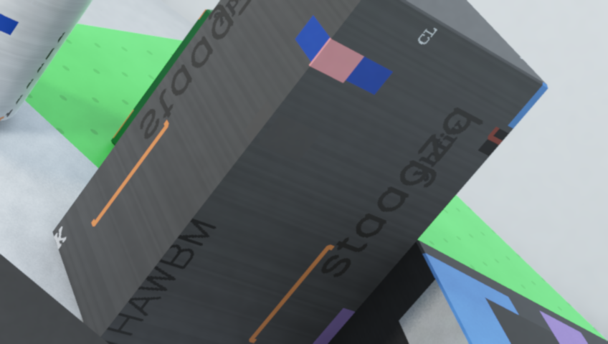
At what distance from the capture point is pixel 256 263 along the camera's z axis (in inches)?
15.50

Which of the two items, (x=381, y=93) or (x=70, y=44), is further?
(x=70, y=44)

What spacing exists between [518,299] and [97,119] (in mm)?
215

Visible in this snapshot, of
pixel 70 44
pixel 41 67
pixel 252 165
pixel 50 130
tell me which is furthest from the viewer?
pixel 70 44

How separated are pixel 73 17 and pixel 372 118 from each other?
0.14m

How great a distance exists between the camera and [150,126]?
0.40m

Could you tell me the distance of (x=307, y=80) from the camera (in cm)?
35.3

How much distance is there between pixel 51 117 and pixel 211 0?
3.22m

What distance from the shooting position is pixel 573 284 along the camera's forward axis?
3835 mm

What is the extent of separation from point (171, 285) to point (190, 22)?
11.091ft

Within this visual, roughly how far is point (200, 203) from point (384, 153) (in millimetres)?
64

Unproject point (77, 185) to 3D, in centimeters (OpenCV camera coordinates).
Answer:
(-9.3, 0.6, 47.4)

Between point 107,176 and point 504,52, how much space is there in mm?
146

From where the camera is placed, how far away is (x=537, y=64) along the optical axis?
3.62 meters

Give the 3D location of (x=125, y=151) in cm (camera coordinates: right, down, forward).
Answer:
(-6.4, -0.7, 41.1)

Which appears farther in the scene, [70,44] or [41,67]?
[70,44]

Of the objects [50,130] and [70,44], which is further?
[70,44]

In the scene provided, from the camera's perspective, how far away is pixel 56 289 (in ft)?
1.32

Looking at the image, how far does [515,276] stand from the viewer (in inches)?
29.90

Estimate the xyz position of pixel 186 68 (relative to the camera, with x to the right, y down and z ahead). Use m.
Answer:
(-0.040, -0.036, 0.399)

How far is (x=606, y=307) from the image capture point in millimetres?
3846

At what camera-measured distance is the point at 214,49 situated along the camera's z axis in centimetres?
39.0

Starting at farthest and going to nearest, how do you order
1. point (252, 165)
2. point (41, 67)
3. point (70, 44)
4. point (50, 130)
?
point (70, 44) > point (50, 130) > point (41, 67) > point (252, 165)
